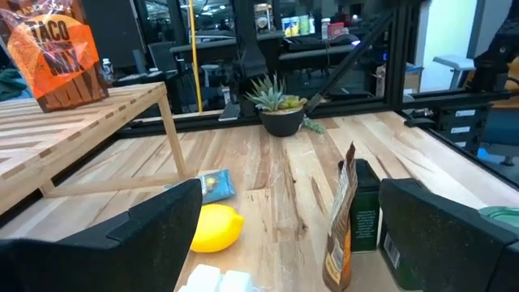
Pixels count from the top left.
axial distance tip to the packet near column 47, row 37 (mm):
198
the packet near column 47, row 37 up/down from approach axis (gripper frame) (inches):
2.9 up
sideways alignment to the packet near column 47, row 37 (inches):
9.3 left
